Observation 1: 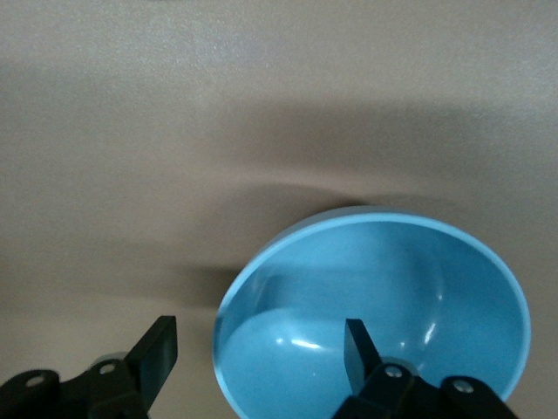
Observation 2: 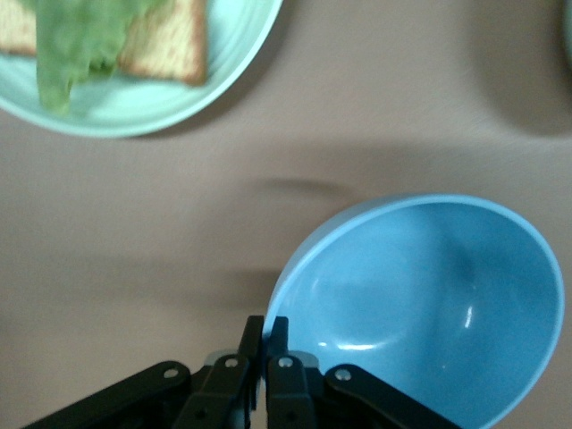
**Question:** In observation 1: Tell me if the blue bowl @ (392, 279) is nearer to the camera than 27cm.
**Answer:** Yes.

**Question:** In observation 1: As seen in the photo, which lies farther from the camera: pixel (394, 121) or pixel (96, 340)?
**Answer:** Out of pixel (394, 121) and pixel (96, 340), the one further from the camera is pixel (96, 340).

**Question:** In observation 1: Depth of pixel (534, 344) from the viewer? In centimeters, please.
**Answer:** From the lens, pixel (534, 344) is about 20.8cm away.

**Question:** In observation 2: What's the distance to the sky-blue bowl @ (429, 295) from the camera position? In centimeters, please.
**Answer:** The estimated depth of the sky-blue bowl @ (429, 295) from the camera is 18.3cm.

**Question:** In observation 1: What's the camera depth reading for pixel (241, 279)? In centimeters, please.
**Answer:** The estimated depth of pixel (241, 279) from the camera is 13.5cm.

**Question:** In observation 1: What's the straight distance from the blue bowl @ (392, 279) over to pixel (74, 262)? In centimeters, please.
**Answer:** The Euclidean distance from the blue bowl @ (392, 279) to pixel (74, 262) measures 18.3cm.

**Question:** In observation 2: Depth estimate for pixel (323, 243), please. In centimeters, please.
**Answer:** From the lens, pixel (323, 243) is about 12.5cm away.

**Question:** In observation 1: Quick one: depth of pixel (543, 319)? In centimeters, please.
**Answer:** In camera coordinates, pixel (543, 319) has a depth of 20.1cm.

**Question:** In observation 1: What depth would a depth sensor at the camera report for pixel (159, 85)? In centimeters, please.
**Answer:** The distance between the lens and pixel (159, 85) is 16.2cm.

